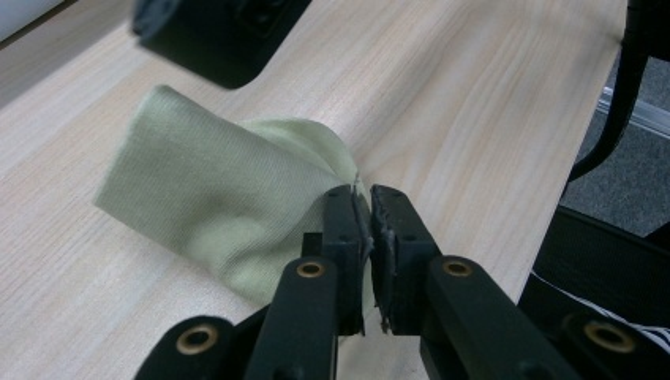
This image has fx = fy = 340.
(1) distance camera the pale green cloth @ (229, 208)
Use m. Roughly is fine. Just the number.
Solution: 0.11
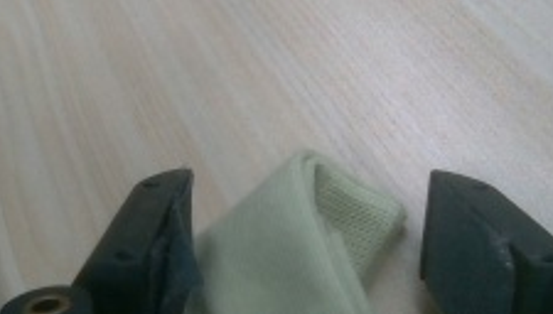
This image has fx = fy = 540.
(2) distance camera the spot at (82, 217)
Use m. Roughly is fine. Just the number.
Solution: 0.15
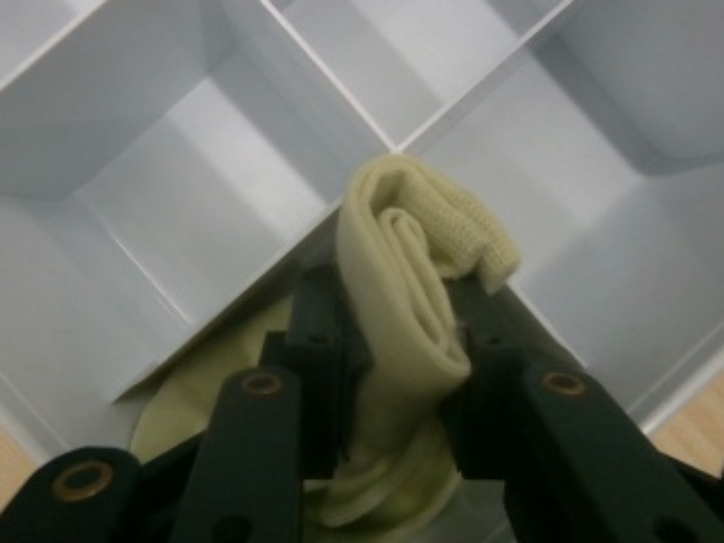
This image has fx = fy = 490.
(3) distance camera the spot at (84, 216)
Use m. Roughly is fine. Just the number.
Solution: 0.14
